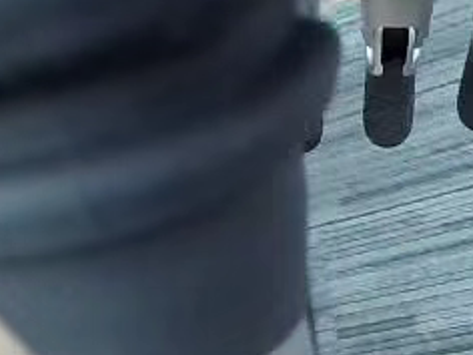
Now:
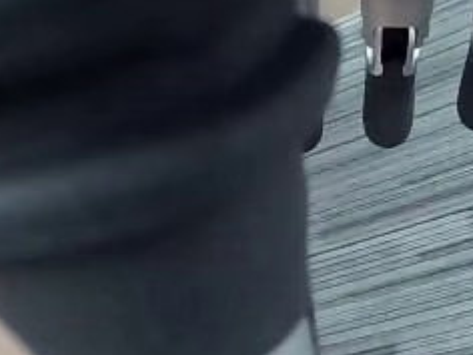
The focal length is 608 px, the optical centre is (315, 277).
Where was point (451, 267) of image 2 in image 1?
out of view
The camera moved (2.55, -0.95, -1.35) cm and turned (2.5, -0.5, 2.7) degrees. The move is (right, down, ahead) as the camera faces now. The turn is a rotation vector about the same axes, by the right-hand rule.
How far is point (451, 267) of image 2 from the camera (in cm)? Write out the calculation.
Same point in image 1: out of view, so can't triangulate
Estimated depth ≈ 61.1 cm
